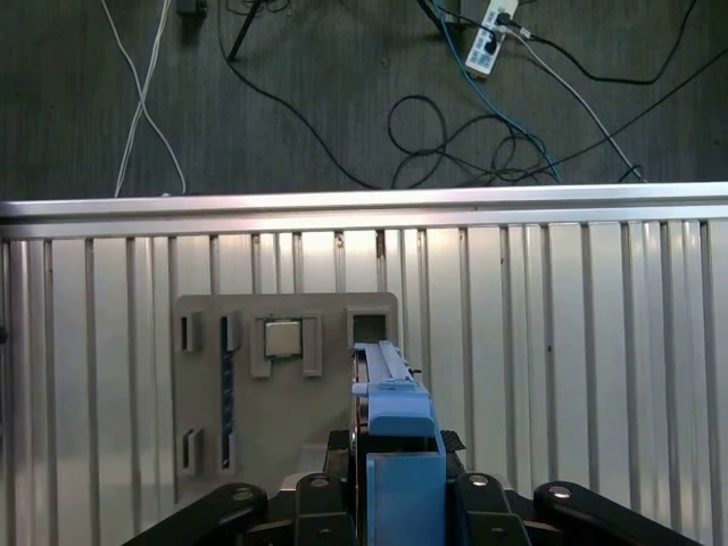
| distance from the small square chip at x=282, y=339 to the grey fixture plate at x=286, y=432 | 0.09 m |
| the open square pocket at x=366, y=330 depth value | 0.41 m |
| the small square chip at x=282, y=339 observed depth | 0.41 m |
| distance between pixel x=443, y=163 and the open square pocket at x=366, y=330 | 0.98 m |
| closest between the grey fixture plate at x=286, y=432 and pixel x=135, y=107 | the grey fixture plate at x=286, y=432 |
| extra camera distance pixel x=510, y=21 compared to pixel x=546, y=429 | 0.82 m |
